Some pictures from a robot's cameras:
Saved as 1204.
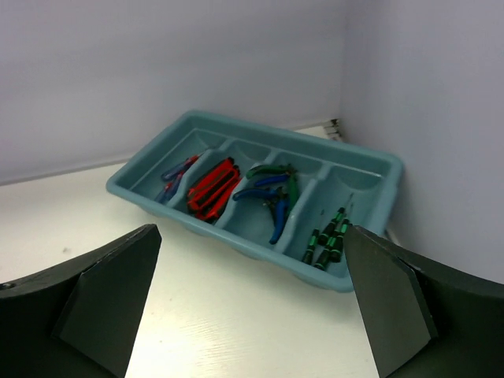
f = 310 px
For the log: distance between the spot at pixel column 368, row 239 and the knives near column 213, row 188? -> About 529mm.
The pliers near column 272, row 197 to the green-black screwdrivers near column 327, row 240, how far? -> The distance is about 133mm.
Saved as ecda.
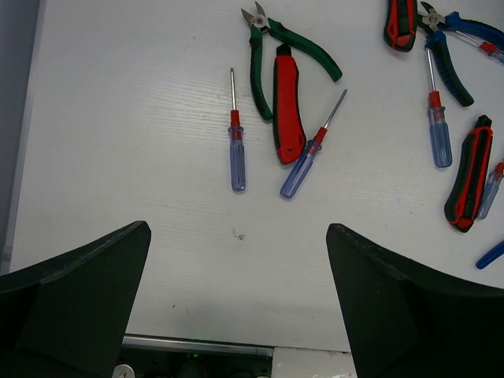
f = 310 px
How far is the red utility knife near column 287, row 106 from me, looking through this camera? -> About 385mm.
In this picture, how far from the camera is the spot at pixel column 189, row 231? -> About 391mm from the camera.
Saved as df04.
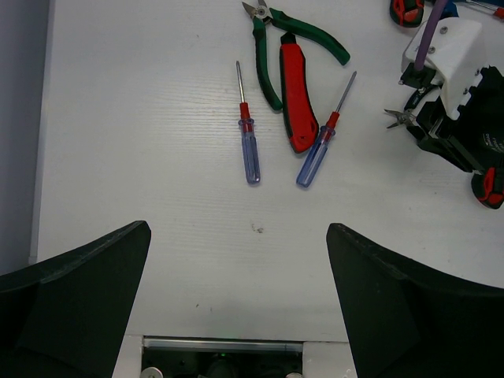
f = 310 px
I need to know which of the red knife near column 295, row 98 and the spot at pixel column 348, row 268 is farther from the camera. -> The red knife near column 295, row 98, by depth.
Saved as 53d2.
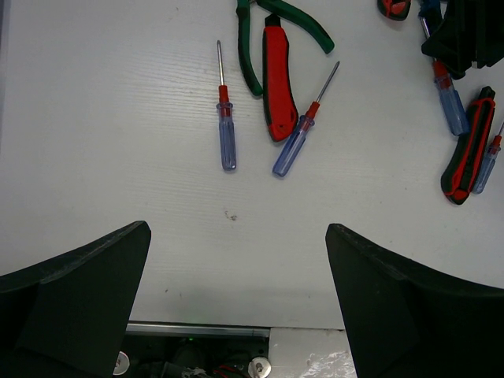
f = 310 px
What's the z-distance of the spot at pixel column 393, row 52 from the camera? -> It's roughly 398mm from the lens.
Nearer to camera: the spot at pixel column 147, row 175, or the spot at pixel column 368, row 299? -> Should be the spot at pixel column 368, row 299.
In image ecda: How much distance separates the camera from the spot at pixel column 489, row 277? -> It's roughly 416mm from the lens.
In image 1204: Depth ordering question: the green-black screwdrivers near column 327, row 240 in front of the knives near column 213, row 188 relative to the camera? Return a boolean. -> true
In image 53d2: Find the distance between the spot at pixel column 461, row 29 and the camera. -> 315mm or so.
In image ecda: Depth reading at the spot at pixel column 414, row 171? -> About 413mm from the camera.
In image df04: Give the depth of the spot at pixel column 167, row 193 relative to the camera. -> Roughly 389mm.
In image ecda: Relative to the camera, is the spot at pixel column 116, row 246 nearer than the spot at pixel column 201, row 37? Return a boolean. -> true
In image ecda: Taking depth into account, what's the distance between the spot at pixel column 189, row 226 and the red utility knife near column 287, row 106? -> roughly 195mm
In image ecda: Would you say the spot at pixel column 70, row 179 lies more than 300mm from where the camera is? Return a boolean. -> true
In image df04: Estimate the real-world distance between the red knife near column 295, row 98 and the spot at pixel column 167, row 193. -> Estimated: 198mm.
